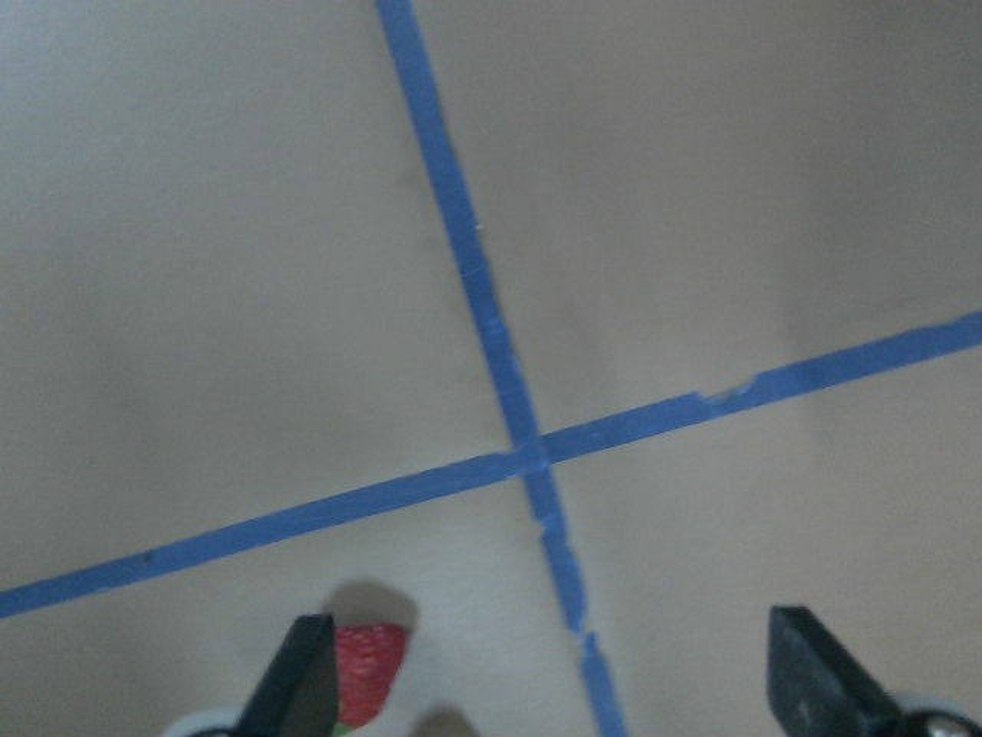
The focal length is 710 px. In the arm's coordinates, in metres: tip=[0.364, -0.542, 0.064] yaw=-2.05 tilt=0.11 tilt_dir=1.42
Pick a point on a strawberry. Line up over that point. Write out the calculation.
Strawberry: at (370, 651)
Spot straight below the gripper: (555, 520)
Offset right in the image ≈ -0.059 m
Offset up in the image ≈ -0.040 m
Image right, in the arm's axes = (cos(yaw), sin(yaw)) = (cos(-2.05), sin(-2.05)) = (-0.461, -0.887)
Image up, in the arm's axes = (-sin(yaw), cos(yaw)) = (0.887, -0.461)
Move = offset right × image right + offset up × image up = -0.059 × (-0.461, -0.887) + (-0.040) × (0.887, -0.461) = (-0.008, 0.071) m
New position = tip + move = (0.364, -0.542) + (-0.008, 0.071) = (0.356, -0.471) m
Length of the move = √((-0.008)² + 0.071²) = 0.071 m
Already lined up (within 0.02 m)? 0.071 ≥ 0.02, so no
